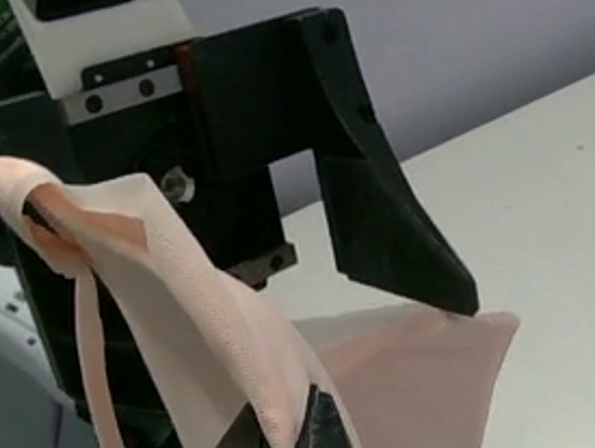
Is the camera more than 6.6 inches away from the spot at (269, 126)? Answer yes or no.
yes

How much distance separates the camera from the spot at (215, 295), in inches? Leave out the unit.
5.6

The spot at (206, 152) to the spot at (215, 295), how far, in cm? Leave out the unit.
16.6

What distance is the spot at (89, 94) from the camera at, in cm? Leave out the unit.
27.8

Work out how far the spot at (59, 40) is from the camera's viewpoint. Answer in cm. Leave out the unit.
28.0

